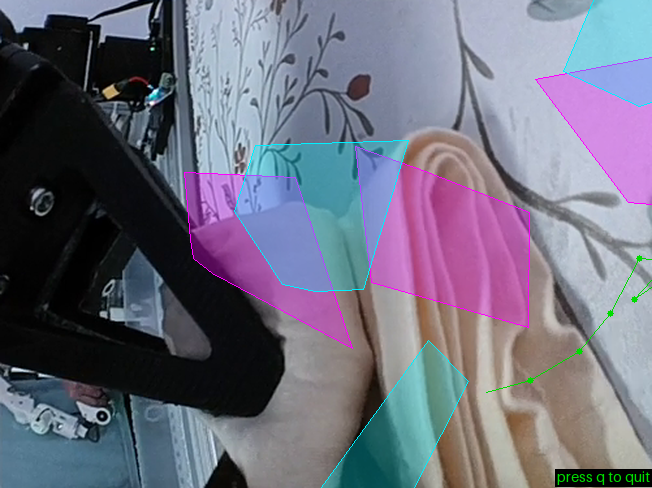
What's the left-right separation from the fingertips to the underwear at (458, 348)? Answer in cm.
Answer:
3 centimetres to the right.
